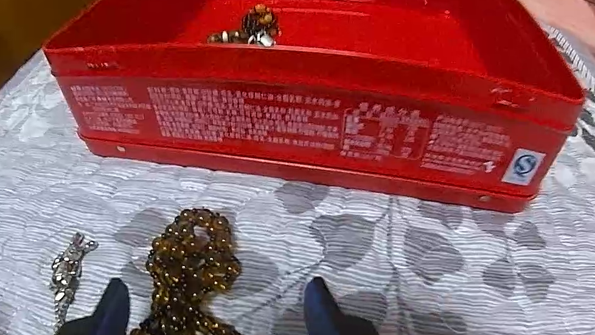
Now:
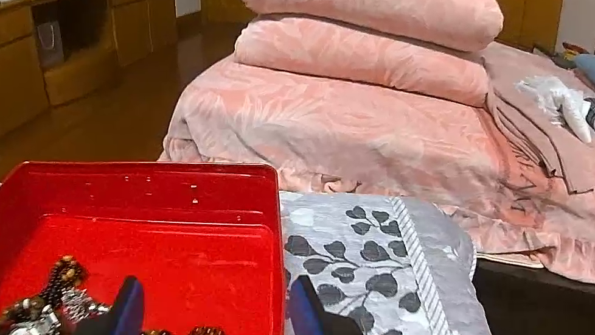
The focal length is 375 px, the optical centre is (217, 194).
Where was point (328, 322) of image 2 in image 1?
on the gripper
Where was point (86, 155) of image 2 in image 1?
hidden
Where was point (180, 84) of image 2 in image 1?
out of view
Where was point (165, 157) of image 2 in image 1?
hidden
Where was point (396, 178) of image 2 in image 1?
hidden
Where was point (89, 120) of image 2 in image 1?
out of view
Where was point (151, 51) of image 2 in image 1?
out of view
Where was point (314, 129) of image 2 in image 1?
out of view
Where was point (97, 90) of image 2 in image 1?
out of view
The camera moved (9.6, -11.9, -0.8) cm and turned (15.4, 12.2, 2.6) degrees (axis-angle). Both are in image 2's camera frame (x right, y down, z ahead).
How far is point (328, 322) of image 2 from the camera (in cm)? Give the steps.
Same point in image 1: it moves with the camera, so can't triangulate
Estimated depth ≈ 8.6 cm
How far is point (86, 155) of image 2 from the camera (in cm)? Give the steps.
Same point in image 1: hidden, so can't triangulate
Estimated depth ≈ 144.5 cm
